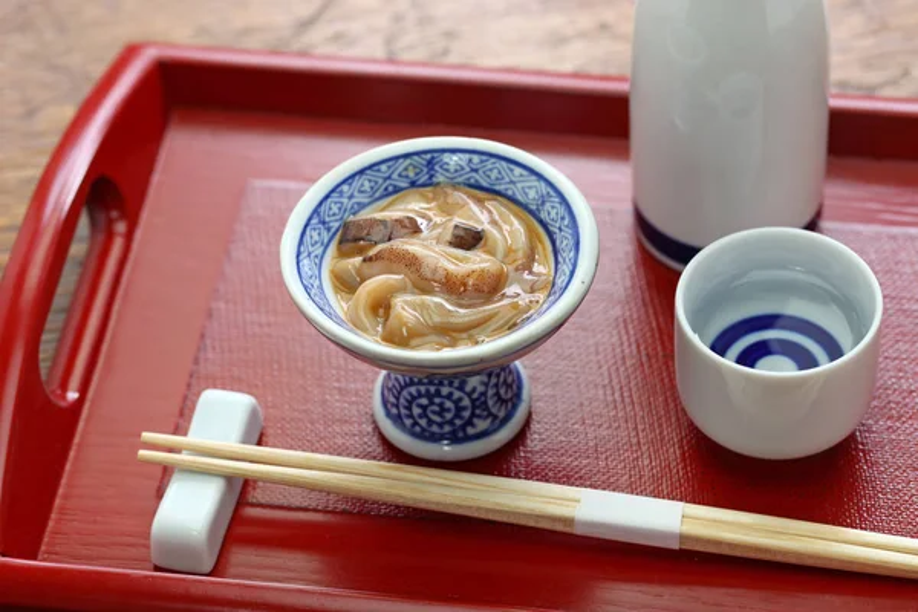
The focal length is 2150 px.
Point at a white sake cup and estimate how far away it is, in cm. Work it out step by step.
Position in the image: (776, 341)
Edges: (773, 458), (782, 228)
Span in the image = √((782 − 773)² + (458 − 228)²) = 230 px
Real span ≈ 5.9 cm
Distance = focal length × real span / span in the image = 2150 × 5.9 / 230 = 55.2 cm
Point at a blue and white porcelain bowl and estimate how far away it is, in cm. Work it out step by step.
Position in the image: (461, 375)
Edges: (424, 139), (464, 458)
Span in the image = √((464 − 424)² + (458 − 139)²) = 321 px
Real span ≈ 8.3 cm
Distance = focal length × real span / span in the image = 2150 × 8.3 / 321 = 55.6 cm
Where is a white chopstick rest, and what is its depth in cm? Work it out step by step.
Position in the image: (204, 493)
Edges: (175, 569), (236, 393)
Span in the image = √((236 − 175)² + (569 − 393)²) = 186 px
Real span ≈ 4.7 cm
Distance = focal length × real span / span in the image = 2150 × 4.7 / 186 = 54.3 cm
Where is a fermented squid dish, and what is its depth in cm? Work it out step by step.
Position in the image: (441, 268)
Edges: (331, 276), (551, 260)
Span in the image = √((551 − 331)² + (276 − 260)²) = 221 px
Real span ≈ 5.5 cm
Distance = focal length × real span / span in the image = 2150 × 5.5 / 221 = 53.5 cm
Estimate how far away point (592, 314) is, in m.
0.60
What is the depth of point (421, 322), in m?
0.53
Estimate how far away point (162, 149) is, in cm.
65.9
